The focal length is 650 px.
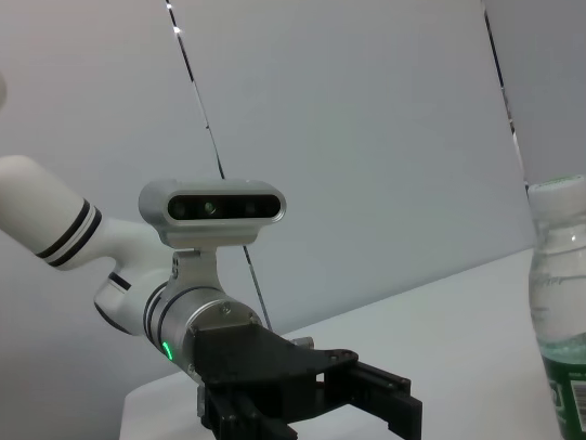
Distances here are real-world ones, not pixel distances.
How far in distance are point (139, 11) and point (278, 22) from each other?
17.2 centimetres

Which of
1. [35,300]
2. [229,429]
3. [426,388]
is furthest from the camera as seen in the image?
[35,300]

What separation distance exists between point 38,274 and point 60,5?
32.5 centimetres

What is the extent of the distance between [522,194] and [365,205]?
0.230 meters

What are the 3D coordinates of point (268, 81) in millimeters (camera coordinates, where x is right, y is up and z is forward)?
(-32, 178, 849)

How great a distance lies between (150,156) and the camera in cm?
83.3

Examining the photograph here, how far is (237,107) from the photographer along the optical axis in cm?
84.6

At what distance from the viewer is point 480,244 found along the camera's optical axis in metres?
0.921

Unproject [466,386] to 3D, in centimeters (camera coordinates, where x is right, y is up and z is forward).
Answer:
(14.8, -14.3, 55.9)

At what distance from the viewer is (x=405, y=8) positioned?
2.857 ft

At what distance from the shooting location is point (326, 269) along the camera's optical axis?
88.7 cm

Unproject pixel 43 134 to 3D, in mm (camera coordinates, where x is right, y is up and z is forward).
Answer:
(-300, 103, 809)

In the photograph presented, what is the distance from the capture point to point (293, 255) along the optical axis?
87.7 cm

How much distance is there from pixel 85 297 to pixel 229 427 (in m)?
0.562

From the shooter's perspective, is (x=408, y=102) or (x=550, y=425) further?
(x=408, y=102)

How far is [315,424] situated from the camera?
1.869ft

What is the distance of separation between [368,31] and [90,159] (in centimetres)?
39.2

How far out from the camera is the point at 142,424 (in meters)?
0.695

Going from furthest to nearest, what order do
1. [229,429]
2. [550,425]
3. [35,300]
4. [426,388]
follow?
[35,300] > [426,388] > [550,425] > [229,429]

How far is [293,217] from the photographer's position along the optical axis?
0.872 meters

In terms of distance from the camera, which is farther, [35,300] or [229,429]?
[35,300]

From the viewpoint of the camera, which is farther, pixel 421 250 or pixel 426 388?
pixel 421 250

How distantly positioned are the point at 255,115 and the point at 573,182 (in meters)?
0.547
